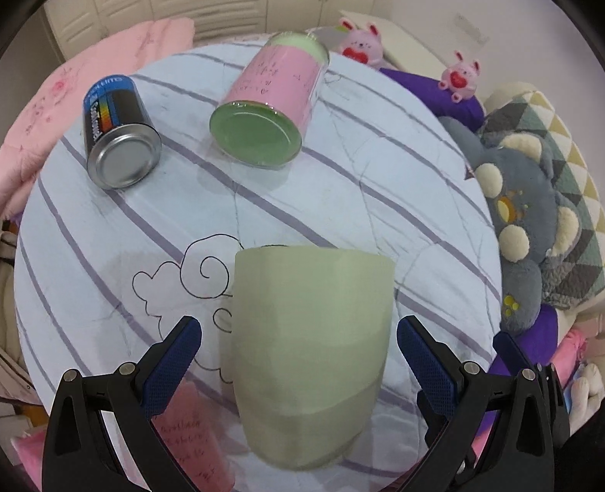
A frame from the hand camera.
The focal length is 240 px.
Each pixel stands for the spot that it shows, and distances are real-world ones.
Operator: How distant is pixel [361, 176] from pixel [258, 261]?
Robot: 13.2 centimeters.
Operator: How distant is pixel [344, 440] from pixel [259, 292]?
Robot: 7.9 centimeters.
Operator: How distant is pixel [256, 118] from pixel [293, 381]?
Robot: 13.9 centimeters.
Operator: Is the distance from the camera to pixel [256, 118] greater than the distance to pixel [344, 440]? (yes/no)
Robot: Yes.
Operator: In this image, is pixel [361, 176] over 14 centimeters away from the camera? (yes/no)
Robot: Yes.
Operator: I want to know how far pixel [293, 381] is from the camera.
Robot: 7.8 centimeters.
